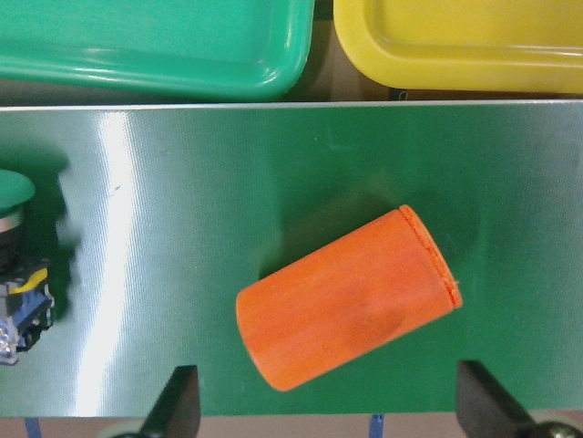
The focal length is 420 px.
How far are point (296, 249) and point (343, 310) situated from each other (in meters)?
0.04

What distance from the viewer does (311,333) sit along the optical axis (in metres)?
0.16

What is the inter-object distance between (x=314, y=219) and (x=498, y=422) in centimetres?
10.1

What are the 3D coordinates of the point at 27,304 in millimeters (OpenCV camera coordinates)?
(-110, 35, 175)

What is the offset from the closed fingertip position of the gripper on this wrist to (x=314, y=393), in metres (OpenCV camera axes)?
(-0.001, 0.028, 0.049)

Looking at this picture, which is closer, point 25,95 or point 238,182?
point 238,182

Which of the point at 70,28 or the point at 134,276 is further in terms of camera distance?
the point at 70,28

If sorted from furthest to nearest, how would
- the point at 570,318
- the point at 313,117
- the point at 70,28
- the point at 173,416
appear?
1. the point at 70,28
2. the point at 570,318
3. the point at 313,117
4. the point at 173,416

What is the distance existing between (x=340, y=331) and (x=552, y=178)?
113mm

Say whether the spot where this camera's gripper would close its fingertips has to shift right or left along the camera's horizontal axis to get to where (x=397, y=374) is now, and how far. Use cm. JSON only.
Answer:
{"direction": "right", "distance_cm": 3.9}

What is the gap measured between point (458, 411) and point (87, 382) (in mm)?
170

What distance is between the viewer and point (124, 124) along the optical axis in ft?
0.57

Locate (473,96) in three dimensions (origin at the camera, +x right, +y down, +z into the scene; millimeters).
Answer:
(94, -64, 220)

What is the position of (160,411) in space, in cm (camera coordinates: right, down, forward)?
(-3.6, 5.2, 11.5)

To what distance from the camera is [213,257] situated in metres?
0.19

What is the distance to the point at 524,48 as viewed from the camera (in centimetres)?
23.0

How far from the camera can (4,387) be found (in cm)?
20.9

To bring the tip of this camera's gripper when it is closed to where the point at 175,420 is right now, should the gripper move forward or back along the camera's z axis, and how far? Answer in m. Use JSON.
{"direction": "back", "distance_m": 0.043}

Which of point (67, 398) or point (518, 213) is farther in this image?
point (67, 398)

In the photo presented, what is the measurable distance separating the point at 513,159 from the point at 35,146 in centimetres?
20.1

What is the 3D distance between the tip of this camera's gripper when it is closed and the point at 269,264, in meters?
0.05

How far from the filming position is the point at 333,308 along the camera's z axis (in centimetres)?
15.7

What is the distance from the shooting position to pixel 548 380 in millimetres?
206

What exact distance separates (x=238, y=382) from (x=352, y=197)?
0.349 feet

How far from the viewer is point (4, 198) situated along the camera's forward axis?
0.17 meters

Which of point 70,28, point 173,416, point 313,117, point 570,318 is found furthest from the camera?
point 70,28

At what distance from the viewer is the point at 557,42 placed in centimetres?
23.1
